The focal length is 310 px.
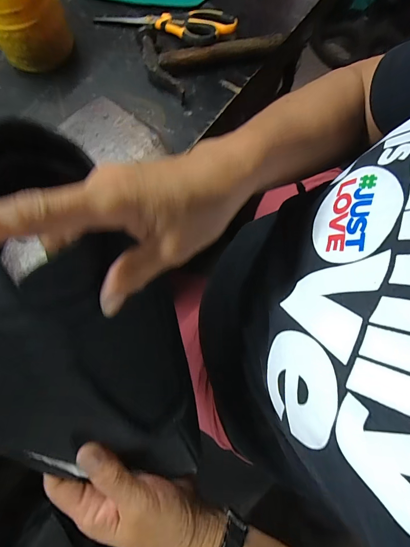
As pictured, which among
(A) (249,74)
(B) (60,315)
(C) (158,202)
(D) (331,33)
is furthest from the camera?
(D) (331,33)

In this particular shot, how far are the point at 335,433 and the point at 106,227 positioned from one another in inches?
6.04

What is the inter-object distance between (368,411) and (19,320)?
7.19 inches

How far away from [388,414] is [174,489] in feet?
0.581

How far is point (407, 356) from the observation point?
152mm

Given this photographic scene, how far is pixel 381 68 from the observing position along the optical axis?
0.819ft

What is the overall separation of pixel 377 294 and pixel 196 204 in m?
0.113

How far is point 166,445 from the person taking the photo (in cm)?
25.1

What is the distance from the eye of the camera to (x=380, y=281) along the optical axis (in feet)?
0.604

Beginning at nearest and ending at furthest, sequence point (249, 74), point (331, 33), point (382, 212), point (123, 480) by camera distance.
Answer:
point (382, 212)
point (123, 480)
point (249, 74)
point (331, 33)

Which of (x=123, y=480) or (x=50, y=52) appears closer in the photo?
(x=123, y=480)

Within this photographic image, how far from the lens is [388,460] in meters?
0.144

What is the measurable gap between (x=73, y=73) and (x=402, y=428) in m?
0.505

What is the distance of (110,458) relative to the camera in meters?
0.226

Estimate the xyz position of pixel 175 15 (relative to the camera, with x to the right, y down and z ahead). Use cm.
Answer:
(-4.3, -36.6, 40.7)

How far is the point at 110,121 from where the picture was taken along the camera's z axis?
0.361 meters

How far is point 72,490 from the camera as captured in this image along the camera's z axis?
0.768ft

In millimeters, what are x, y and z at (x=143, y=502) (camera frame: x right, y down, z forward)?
(-44, 158, 225)

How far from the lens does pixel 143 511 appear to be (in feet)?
0.730

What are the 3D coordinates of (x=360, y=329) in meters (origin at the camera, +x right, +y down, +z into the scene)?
(0.082, 0.029, 0.173)

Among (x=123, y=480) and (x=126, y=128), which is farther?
(x=126, y=128)

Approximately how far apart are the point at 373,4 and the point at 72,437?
1.685m
